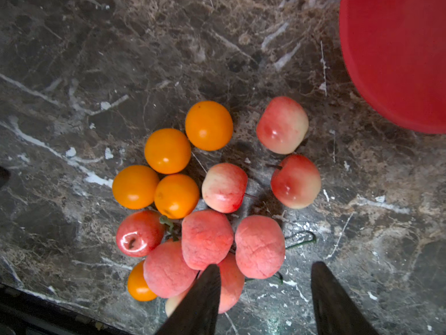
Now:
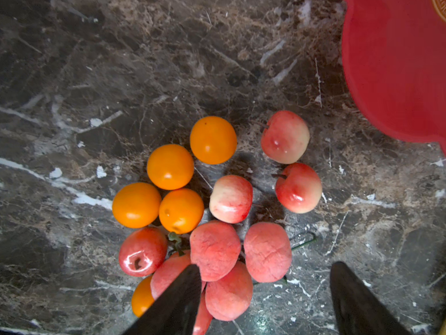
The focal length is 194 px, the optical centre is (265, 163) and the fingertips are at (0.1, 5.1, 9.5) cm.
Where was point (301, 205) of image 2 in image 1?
[296, 200]
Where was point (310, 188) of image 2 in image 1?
[306, 182]
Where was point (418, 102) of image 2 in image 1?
[438, 90]
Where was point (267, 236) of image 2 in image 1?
[257, 230]
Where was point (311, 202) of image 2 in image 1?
[308, 198]
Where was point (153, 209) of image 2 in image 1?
[150, 192]
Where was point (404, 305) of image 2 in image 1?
[416, 327]
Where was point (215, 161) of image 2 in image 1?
[210, 147]
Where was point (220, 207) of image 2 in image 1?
[210, 194]
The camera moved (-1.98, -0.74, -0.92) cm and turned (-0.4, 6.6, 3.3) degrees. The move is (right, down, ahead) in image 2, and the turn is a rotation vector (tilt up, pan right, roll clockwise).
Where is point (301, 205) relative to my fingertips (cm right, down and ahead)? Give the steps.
Match in image 1: (296, 200)
Lens distortion: small
Corrected for the turn = (296, 200) rotated by (0.4, -6.6, -3.3) degrees = (275, 197)
Parallax in x = 275 - 301 = -26 px
Pixels from centre = 275 - 265 = 10 px
Depth = (focal length · move right - pixels from centre · move ahead) / parallax = (194 · (-1.98) - 10 · (-0.92)) / (-26) = (-384.12 - (-9.2)) / (-26) = -374.92 / (-26) = 14.4 cm
Right of the camera ≈ 2.7 cm
Down from the camera ≈ 2.9 cm
Offset = (right, down, depth) - fingertips = (2.7, 2.9, 14.4) - (0.1, 5.1, 9.5) = (2.6, -2.2, 4.9) cm
Is that point where the fingertips would close? no
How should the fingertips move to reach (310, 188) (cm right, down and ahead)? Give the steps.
Match in image 1: (306, 182)
Lens distortion: small
Corrected for the turn = (306, 182) rotated by (0.4, -6.6, -3.3) degrees = (284, 179)
Parallax in x = 284 - 310 = -26 px
Pixels from centre = 284 - 265 = 19 px
Depth = (focal length · move right - pixels from centre · move ahead) / parallax = (194 · (-1.98) - 19 · (-0.92)) / (-26) = (-384.12 - (-17.48)) / (-26) = -366.64 / (-26) = 14.1 cm
Right of the camera = (x - centre x) · depth / focal length = (310 - 265) · 14.1 / 194 = 3.3 cm
Down from the camera = (y - centre y) · depth / focal length = (188 - 163) · 14.1 / 194 = 1.8 cm
Offset = (right, down, depth) - fingertips = (3.3, 1.8, 14.1) - (0.1, 5.1, 9.5) = (3.2, -3.3, 4.6) cm
Is that point where the fingertips would close? no
